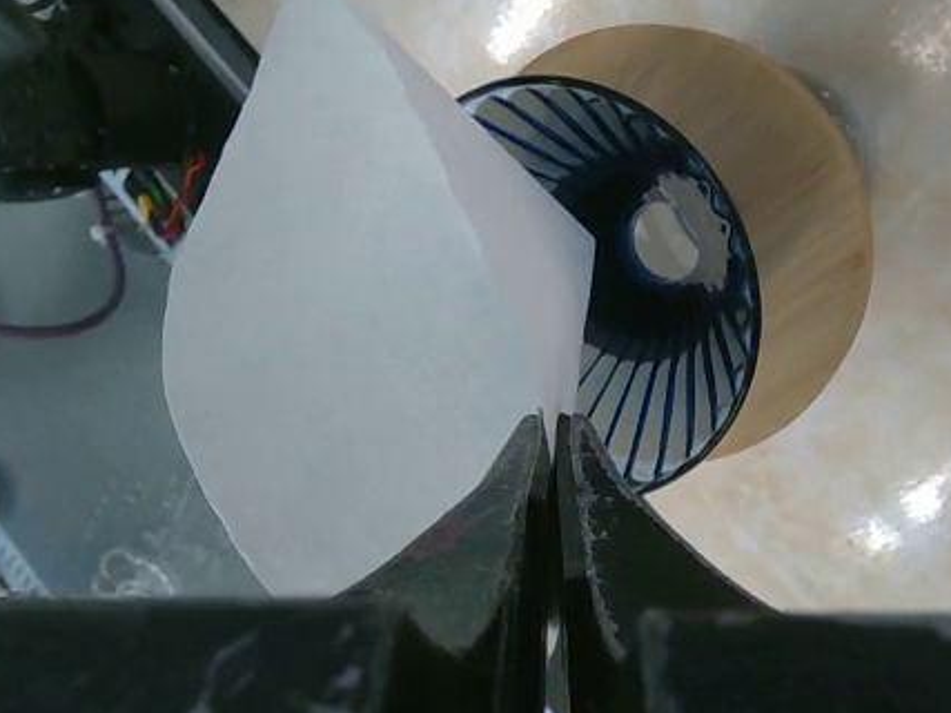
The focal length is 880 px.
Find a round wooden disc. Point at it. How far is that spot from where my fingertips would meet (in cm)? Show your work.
Where the fingertips would meet: at (557, 429), depth: about 14.9 cm
Round wooden disc: at (785, 163), depth: about 21.2 cm
Forward = object depth - fingertip depth = 21.2 - 14.9 = 6.3 cm
Right of the fingertips: about 5.4 cm
Down from the fingertips: about -5.6 cm
Distance = sqrt(forward^2 + right^2 + down^2) = sqrt(6.3^2 + 5.4^2 + (-5.6)^2) = 10.0 cm
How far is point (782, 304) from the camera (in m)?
0.220
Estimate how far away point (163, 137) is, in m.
0.464
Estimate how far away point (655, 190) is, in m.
0.241
